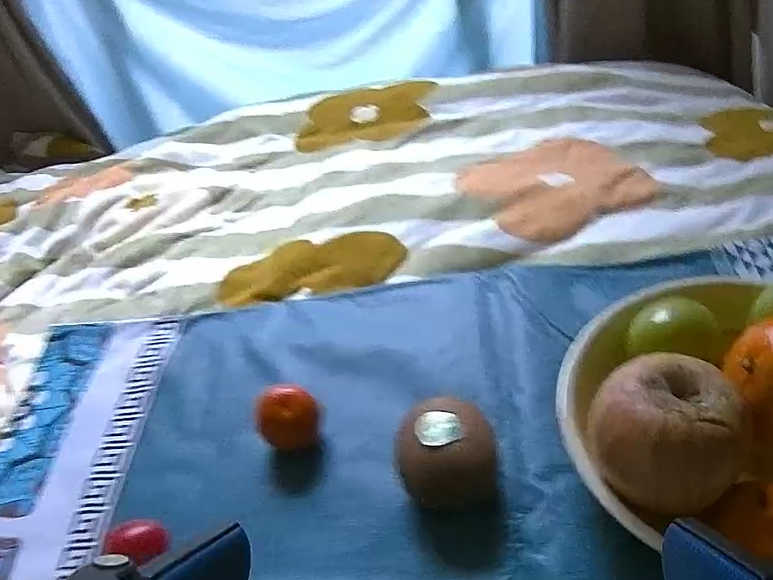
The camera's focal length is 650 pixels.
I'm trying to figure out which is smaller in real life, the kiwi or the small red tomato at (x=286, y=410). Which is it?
the small red tomato

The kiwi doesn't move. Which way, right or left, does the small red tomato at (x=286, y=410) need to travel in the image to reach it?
right

